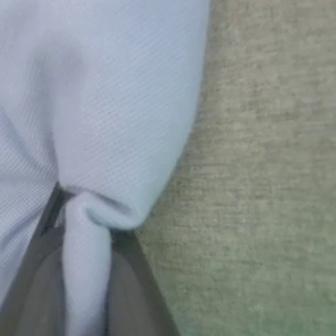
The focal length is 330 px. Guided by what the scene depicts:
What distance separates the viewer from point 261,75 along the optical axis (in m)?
0.088

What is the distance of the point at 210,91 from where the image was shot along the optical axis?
0.299 ft

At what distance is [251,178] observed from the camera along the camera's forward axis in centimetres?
8.7

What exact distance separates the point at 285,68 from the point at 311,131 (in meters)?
0.016

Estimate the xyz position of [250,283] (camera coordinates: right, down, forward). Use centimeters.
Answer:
(1.8, 2.7, 8.5)

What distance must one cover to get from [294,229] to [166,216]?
0.029 m

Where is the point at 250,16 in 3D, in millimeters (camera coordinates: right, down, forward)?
(20, -39, 91)

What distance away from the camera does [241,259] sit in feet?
0.281

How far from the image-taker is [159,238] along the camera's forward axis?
92 mm

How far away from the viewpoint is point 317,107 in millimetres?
85

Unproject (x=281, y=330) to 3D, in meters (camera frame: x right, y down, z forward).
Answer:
(0.024, 0.036, 0.082)

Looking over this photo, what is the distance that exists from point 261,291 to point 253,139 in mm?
35

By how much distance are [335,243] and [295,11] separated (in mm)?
54

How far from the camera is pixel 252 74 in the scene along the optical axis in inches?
3.51

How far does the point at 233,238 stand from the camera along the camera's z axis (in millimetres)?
86

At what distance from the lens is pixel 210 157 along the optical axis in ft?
0.294

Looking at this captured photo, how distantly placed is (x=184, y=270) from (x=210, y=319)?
1.2 centimetres
